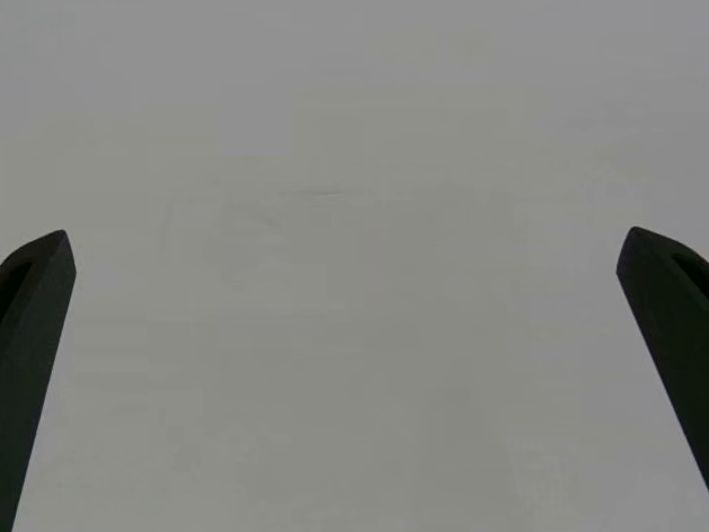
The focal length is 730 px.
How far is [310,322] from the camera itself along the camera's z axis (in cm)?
27.7

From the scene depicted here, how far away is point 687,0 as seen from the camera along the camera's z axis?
0.557 m

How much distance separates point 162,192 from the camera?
13.20 inches

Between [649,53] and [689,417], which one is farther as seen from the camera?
[649,53]

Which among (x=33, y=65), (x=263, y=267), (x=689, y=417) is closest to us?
(x=689, y=417)

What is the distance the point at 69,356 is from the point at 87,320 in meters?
0.019

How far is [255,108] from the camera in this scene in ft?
1.309

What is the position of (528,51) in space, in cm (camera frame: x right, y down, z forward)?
(10.9, -13.7, 47.5)

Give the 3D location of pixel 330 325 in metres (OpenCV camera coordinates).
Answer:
(-0.010, 0.023, 0.277)

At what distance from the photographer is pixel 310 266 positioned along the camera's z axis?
0.302 m

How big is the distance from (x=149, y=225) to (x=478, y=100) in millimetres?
207

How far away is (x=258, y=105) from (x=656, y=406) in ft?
0.833

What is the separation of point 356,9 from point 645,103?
0.201 metres

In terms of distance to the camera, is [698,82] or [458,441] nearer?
[458,441]

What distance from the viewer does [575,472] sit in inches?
9.20

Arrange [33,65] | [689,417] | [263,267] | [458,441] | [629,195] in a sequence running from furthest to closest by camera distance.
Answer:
[33,65] → [629,195] → [263,267] → [458,441] → [689,417]

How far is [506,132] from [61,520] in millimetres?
292

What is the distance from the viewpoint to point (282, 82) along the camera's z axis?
1.384 feet

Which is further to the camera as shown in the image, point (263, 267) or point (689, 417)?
point (263, 267)

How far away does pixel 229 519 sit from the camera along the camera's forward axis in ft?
0.692

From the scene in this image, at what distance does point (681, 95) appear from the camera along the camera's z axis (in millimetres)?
439

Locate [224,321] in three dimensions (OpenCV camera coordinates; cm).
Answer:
(-5.0, 2.1, 27.4)

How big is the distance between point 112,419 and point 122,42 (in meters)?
0.297
